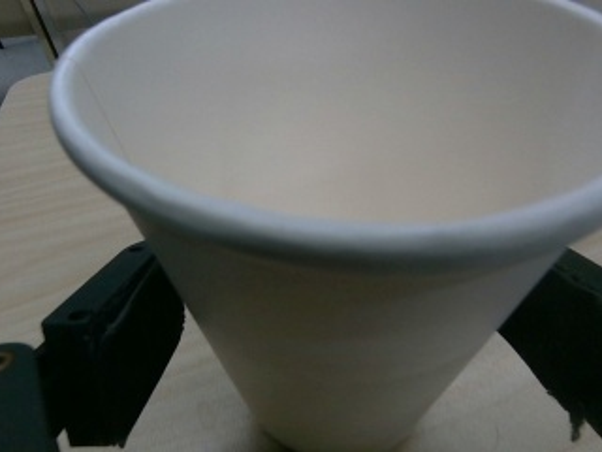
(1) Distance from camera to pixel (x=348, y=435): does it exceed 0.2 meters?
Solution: No.
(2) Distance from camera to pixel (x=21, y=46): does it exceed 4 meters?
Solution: No.
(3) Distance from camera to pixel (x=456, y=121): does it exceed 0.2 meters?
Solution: No.
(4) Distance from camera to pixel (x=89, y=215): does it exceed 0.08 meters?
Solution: Yes.
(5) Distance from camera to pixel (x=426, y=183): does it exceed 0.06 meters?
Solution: Yes.
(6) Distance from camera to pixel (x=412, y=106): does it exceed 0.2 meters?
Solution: No.
